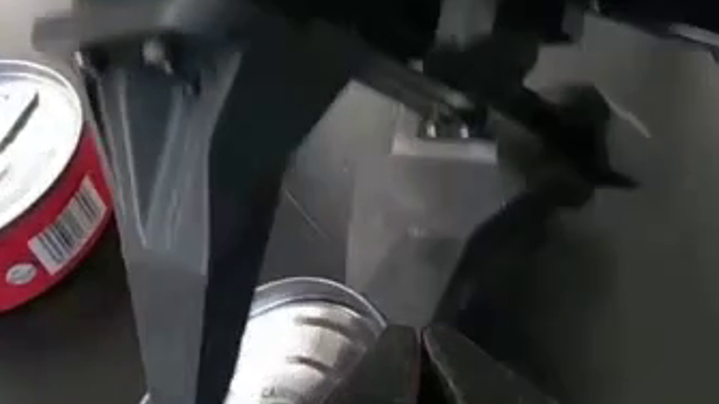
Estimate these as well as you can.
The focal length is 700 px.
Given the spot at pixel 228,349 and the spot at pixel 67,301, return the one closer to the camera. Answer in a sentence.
I'd say the spot at pixel 228,349.
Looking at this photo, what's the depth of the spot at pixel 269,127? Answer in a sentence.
That's 11.4 centimeters.
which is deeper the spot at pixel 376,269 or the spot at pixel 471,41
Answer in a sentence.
The spot at pixel 376,269, it's more distant.
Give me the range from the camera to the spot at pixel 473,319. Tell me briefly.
Somewhere near 19.3 centimeters.
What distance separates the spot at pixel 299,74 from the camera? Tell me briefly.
11.3 centimeters.
